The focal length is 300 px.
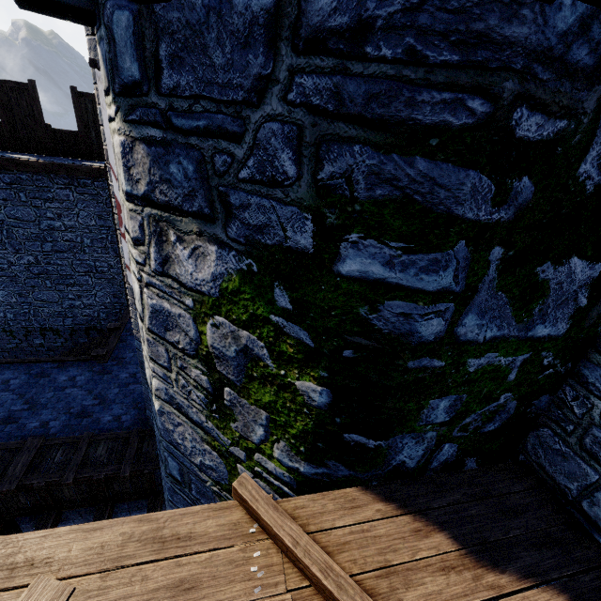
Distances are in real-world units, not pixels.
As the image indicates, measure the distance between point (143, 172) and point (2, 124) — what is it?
11.0 metres

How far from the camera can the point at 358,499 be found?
2461 mm

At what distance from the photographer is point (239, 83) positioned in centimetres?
180

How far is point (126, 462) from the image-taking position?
6355 millimetres

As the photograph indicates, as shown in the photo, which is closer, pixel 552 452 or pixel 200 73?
pixel 200 73

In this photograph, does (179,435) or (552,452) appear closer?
(552,452)

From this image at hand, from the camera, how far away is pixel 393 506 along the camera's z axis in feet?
8.02

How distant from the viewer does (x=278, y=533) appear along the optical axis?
2.03 meters

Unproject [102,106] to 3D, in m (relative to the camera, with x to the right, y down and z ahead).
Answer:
(-2.27, -2.22, 3.45)

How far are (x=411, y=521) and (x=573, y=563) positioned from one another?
119 centimetres

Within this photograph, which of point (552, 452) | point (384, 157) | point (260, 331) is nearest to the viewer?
point (384, 157)

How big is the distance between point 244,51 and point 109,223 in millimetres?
10612

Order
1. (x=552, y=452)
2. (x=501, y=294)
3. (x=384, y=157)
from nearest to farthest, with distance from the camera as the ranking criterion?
(x=384, y=157) < (x=501, y=294) < (x=552, y=452)

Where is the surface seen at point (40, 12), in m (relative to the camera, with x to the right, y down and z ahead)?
(-2.03, -2.25, 2.35)

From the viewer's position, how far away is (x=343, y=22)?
141cm

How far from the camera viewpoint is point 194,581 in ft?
6.17

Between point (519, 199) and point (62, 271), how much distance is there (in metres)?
13.2

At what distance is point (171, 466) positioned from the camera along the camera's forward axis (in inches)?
179

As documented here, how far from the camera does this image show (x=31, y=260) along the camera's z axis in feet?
33.8

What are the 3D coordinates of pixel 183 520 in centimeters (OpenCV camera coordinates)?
(-84, 158, 216)

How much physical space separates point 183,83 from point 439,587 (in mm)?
3799

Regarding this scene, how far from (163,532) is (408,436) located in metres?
1.96

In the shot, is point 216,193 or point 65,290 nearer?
point 216,193
